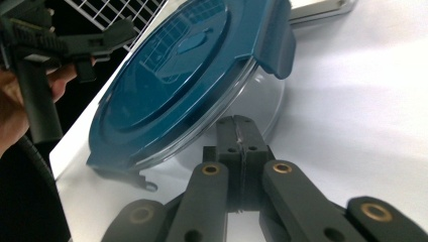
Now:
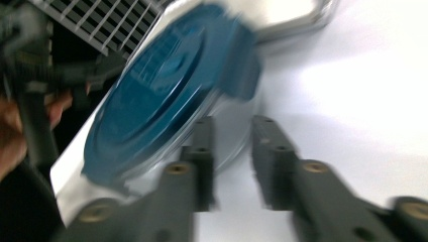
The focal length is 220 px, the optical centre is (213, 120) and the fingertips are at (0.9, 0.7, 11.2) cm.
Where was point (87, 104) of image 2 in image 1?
[92, 75]
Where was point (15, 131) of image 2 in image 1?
[16, 104]
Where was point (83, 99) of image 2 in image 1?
[88, 70]
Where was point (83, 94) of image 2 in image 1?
[88, 65]
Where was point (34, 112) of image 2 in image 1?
[35, 85]
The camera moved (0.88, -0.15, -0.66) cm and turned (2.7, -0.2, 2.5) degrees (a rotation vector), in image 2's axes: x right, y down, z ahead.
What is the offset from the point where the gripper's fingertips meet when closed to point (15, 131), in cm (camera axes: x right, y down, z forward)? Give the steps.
Same point in image 1: (16, 104)
Lens distortion: small
Corrected for the turn = (16, 104) rotated by (-2.7, 0.2, -2.5) degrees = (17, 123)
Shift in y = 123 - 131 = -8 px, too small to triangulate
Depth by eye: about 24.3 cm
Right of the camera: about -22.1 cm
Down from the camera: about 1.2 cm
Offset = (right, down, depth) - fingertips = (-22.1, 1.2, 24.3) - (0.9, 0.7, 11.2) = (-23.0, 0.5, 13.1) cm
If I closed now, would that point be between the fingertips? no
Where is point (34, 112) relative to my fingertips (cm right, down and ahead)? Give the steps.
Same point in image 1: (35, 85)
Lens distortion: small
Corrected for the turn = (35, 85) rotated by (-2.7, 0.2, -2.5) degrees = (36, 103)
Shift in y = 103 - 112 = -9 px, too small to triangulate
Depth by eye: about 22.8 cm
Right of the camera: about -18.7 cm
Down from the camera: about -0.9 cm
Offset = (right, down, depth) - fingertips = (-18.7, -0.9, 22.8) - (0.9, 0.7, 11.2) = (-19.6, -1.6, 11.6) cm
If I closed now, would that point be between the fingertips? no
